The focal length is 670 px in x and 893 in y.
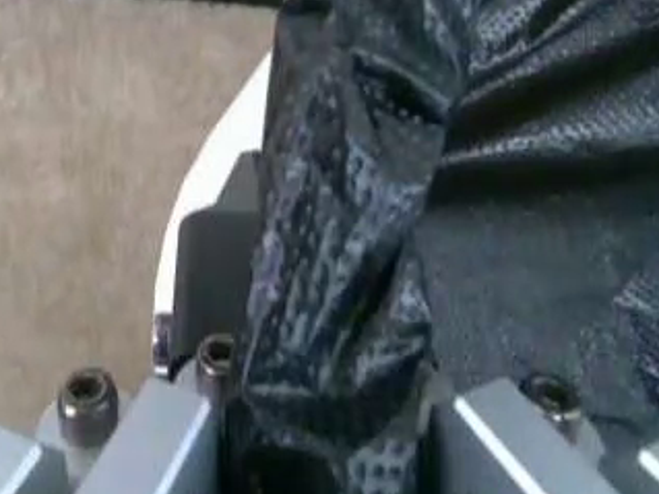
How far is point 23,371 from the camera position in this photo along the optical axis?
45.5 cm

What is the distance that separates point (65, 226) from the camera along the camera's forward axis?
497mm

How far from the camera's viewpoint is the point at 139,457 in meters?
0.08

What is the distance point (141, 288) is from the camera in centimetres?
50.4

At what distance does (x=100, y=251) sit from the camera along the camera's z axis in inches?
19.77

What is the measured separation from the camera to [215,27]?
60.0 centimetres

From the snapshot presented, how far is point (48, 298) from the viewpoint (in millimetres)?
477

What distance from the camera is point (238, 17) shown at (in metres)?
0.61
